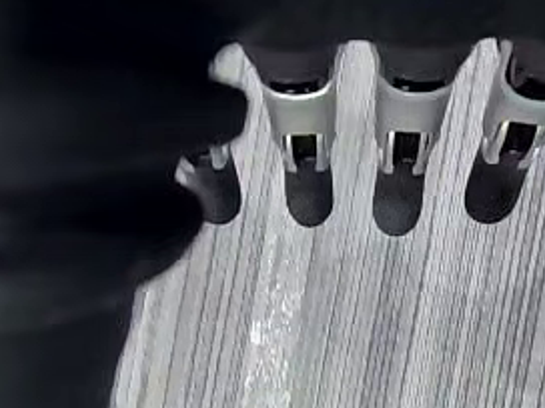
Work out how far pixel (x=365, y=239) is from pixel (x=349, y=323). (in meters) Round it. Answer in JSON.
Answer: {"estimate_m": 0.09}
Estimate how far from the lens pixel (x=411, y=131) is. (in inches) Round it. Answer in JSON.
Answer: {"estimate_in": 6}
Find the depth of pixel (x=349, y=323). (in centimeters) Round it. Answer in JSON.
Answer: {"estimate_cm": 59}
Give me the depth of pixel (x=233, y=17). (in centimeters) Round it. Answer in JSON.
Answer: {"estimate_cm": 7}
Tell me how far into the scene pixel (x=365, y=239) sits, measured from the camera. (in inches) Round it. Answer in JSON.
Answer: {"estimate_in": 24}
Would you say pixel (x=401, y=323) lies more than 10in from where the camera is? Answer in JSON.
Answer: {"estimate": true}
